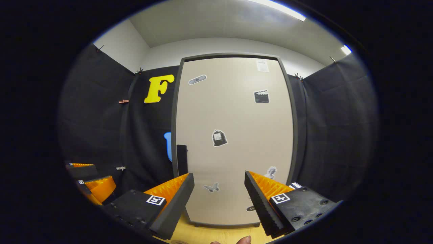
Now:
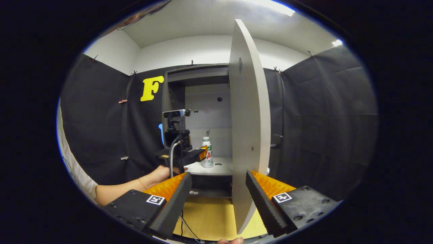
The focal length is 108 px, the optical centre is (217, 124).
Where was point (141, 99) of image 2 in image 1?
[145, 101]
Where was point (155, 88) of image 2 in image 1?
[163, 89]
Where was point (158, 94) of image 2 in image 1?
[166, 96]
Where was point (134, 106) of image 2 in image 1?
[137, 108]
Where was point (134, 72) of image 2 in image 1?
[141, 70]
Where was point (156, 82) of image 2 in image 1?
[164, 82]
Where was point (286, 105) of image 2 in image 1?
[310, 114]
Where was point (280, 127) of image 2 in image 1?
[303, 140]
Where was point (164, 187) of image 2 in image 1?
on the gripper
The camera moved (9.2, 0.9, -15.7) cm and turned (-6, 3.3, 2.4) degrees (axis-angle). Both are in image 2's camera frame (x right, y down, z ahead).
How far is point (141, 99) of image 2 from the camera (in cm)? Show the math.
Same point in image 1: (145, 101)
Lens distortion: too large to triangulate
Depth ≈ 82.4 cm
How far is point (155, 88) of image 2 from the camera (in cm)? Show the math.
Same point in image 1: (163, 89)
Lens distortion: too large to triangulate
Depth ≈ 82.8 cm
